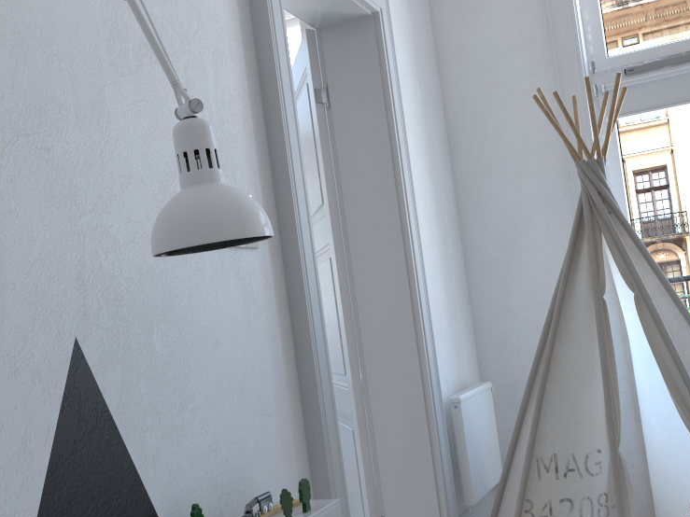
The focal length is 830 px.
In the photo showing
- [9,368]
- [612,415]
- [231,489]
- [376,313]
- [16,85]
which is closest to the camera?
[9,368]

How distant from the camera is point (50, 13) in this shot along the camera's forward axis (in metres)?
1.47

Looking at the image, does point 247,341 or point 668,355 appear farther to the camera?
point 668,355

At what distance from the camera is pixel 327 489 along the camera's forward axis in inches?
79.9

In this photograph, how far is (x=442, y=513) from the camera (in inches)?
110

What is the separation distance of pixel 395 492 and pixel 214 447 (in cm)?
131

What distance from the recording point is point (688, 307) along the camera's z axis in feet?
11.0

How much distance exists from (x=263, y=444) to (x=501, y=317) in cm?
188

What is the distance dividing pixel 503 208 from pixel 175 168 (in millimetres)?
2085

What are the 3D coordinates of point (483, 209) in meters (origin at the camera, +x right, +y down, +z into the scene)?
(0.60, -0.21, 3.58)

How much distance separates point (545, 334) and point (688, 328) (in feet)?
1.53

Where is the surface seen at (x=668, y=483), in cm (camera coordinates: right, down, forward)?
(122, 85, 304)

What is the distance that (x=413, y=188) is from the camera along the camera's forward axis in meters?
2.96

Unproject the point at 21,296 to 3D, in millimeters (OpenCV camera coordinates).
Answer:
(-500, 59, 1302)

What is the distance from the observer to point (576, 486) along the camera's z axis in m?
2.48

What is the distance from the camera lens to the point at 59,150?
1.43m

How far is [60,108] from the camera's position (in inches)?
57.2

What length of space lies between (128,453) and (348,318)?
1522 mm

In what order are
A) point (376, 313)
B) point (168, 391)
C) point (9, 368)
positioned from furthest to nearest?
point (376, 313), point (168, 391), point (9, 368)

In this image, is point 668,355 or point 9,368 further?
point 668,355

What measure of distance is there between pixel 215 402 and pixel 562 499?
1286 mm

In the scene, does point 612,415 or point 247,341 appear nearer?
point 247,341

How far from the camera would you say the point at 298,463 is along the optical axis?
2.00 metres
